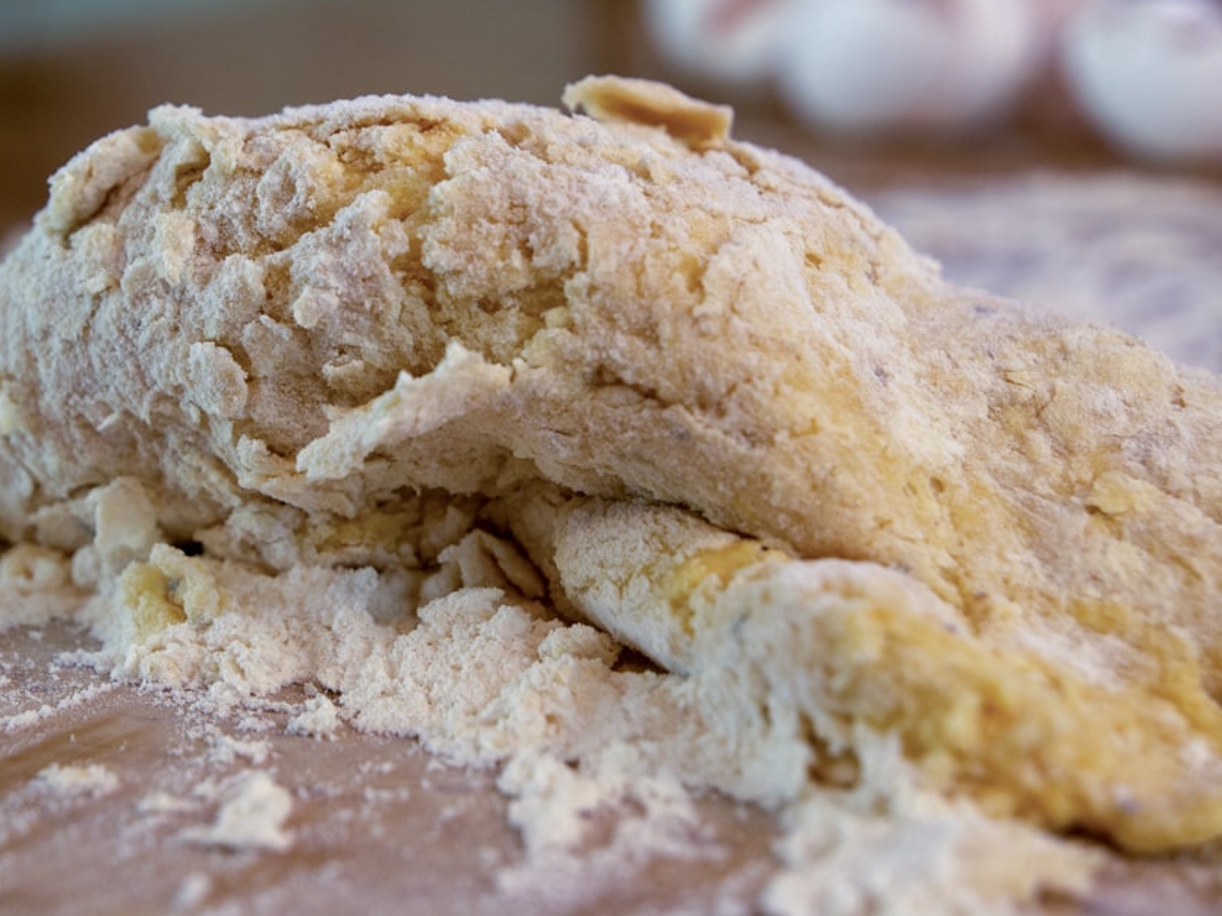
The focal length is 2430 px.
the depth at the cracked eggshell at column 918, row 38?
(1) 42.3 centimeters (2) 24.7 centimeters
(1) 42.3 centimeters

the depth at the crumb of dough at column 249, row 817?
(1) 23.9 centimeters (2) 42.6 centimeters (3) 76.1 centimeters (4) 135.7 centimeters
(1) 23.9 centimeters

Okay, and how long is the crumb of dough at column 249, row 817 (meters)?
0.011 meters

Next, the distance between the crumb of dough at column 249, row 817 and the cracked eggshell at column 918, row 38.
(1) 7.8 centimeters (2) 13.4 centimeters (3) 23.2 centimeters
(3) 23.2 centimeters

